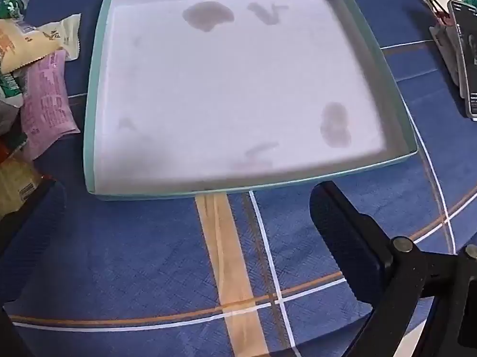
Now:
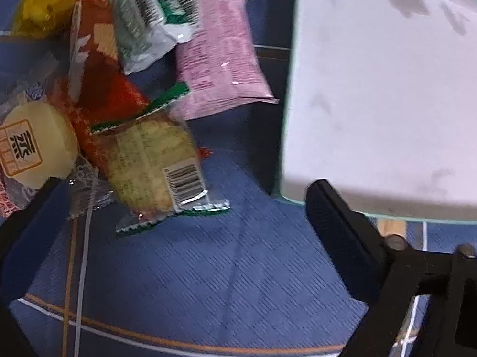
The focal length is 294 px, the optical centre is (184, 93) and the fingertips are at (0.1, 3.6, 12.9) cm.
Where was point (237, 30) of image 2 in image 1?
[50, 89]
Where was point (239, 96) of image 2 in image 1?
[57, 133]
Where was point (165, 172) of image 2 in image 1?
[19, 193]
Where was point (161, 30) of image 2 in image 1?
[4, 103]
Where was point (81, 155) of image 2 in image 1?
out of view
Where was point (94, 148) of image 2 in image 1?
out of view
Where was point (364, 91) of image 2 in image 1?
[166, 104]
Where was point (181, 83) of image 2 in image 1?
[23, 134]
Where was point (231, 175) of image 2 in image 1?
[71, 190]
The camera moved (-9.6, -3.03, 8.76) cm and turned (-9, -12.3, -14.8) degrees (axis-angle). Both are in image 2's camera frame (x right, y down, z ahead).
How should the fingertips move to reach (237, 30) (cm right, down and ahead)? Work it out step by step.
In image 1: (50, 89)
Lens distortion: too large to triangulate
Estimated depth ≈ 17.7 cm
Right of the camera ≈ 3.3 cm
Down from the camera ≈ -3.9 cm
Offset = (right, down, depth) - fingertips = (3.3, -3.9, 17.7) - (0.1, 3.6, 12.9) = (3.2, -7.5, 4.8) cm
Would the fingertips close on that exact spot? no
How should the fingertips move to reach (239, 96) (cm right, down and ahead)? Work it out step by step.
In image 1: (57, 133)
Lens distortion: too large to triangulate
Estimated depth ≈ 16.8 cm
Right of the camera = (x - centre x) · depth / focal length = (239 - 184) · 16.8 / 294 = 3.1 cm
Down from the camera = (y - centre y) · depth / focal length = (96 - 93) · 16.8 / 294 = 0.2 cm
Offset = (right, down, depth) - fingertips = (3.1, 0.2, 16.8) - (0.1, 3.6, 12.9) = (3.0, -3.4, 3.9) cm
Would the fingertips close on that exact spot? no
